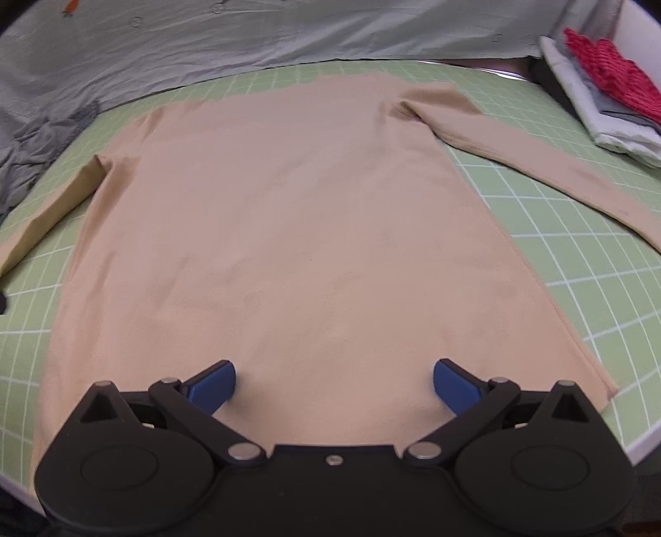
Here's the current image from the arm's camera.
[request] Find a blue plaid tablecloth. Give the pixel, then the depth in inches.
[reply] can't see any blue plaid tablecloth
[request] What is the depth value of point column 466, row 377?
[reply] 4.1 inches
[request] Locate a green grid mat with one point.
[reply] column 578, row 256
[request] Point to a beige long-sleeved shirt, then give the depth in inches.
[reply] column 289, row 231, 8.1 inches
